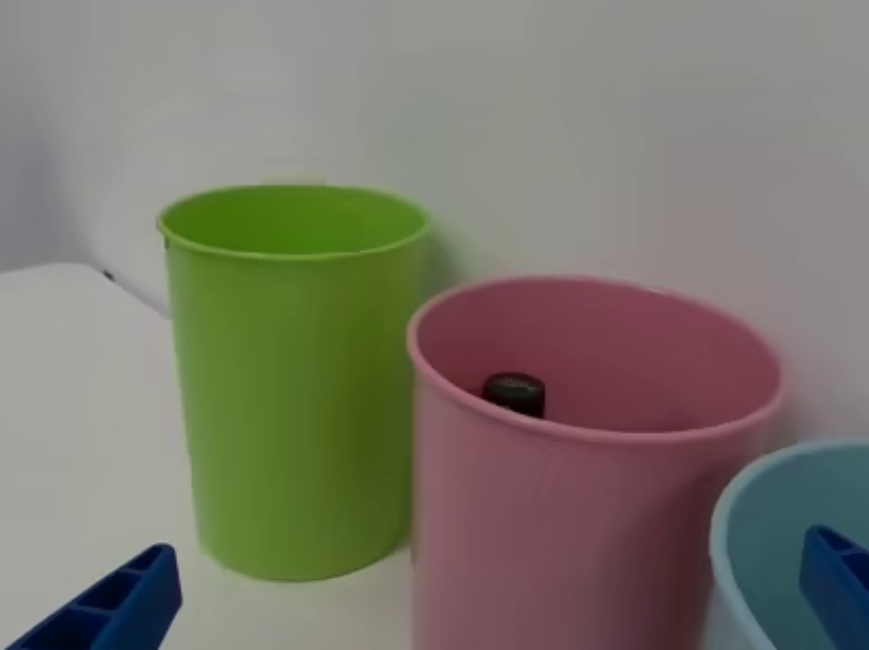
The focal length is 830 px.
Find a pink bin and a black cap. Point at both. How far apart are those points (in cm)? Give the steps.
Pink bin: pixel (558, 606), depth ≈ 32.1 cm
Black cap: pixel (516, 392), depth ≈ 41.7 cm
Difference across the image ≈ 7.7 cm
Depth difference = 41.7 − 32.1 = 9.6 cm
Total distance = √(difference across the image² + depth difference²) = √(7.7² + 9.6²) = 12.3 cm
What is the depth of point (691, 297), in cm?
41.6
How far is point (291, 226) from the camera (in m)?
0.58
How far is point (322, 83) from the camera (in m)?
0.61
